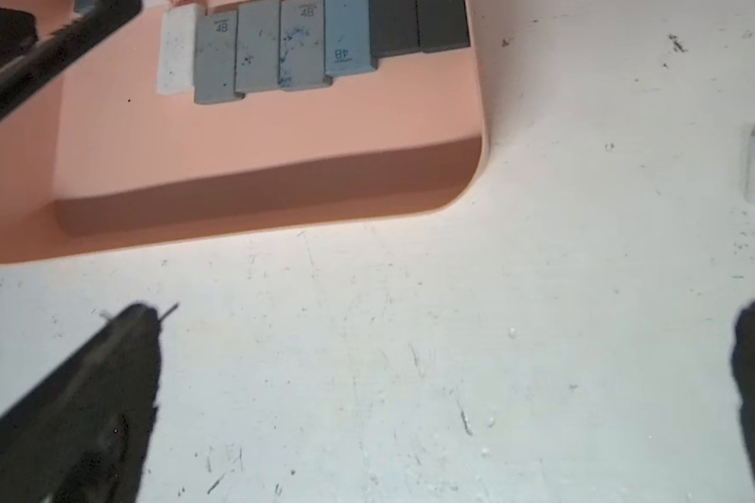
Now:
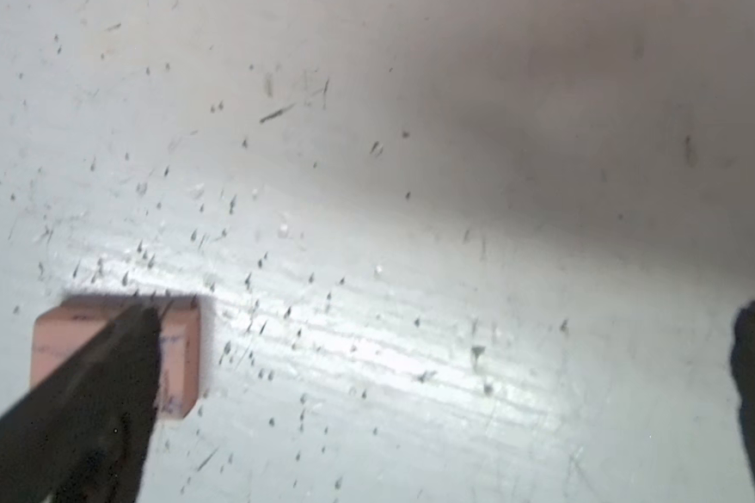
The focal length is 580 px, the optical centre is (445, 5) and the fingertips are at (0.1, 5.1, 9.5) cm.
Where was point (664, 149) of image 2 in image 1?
[450, 427]
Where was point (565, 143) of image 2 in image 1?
[388, 443]
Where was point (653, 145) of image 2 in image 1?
[443, 427]
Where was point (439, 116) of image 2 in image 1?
[310, 451]
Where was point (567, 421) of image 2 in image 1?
out of view
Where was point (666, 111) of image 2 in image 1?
[444, 397]
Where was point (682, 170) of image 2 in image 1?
[466, 439]
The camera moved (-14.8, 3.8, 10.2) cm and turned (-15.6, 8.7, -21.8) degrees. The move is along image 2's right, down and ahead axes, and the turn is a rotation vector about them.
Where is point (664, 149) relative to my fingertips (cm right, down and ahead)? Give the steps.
In image 1: (450, 427)
Lens distortion: small
Corrected for the turn = (450, 427) rotated by (15.6, -8.7, 21.8) degrees = (255, 192)
Shift in x = 255 - 664 = -409 px
Pixels from centre = 255 - 445 = -190 px
Depth = (focal length · move right - pixels from centre · move ahead) / shift = (580 · (-14.8) - (-190) · 10.2) / (-409) = (-8584 - (-1938)) / (-409) = -6646 / (-409) = 16.2 cm
Right of the camera ≈ 6.1 cm
Down from the camera ≈ 3.7 cm
From the fingertips = (right, down, depth) - fingertips = (6.1, 3.7, 16.2) - (0.1, 5.1, 9.5) = (6.0, -1.4, 6.7) cm
If I closed now, would that point be between the fingertips? no
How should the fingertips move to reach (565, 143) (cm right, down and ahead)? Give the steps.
In image 1: (388, 443)
Lens distortion: small
Corrected for the turn = (388, 443) rotated by (15.6, -8.7, 21.8) degrees = (196, 188)
Shift in x = 196 - 565 = -369 px
Pixels from centre = 196 - 445 = -249 px
Depth = (focal length · move right - pixels from centre · move ahead) / shift = (580 · (-14.8) - (-249) · 10.2) / (-369) = (-8584 - (-2539.8)) / (-369) = -6044.2 / (-369) = 16.4 cm
Right of the camera ≈ 3.4 cm
Down from the camera ≈ 3.6 cm
From the fingertips = (right, down, depth) - fingertips = (3.4, 3.6, 16.4) - (0.1, 5.1, 9.5) = (3.3, -1.5, 6.9) cm
If I closed now, would that point be between the fingertips? no
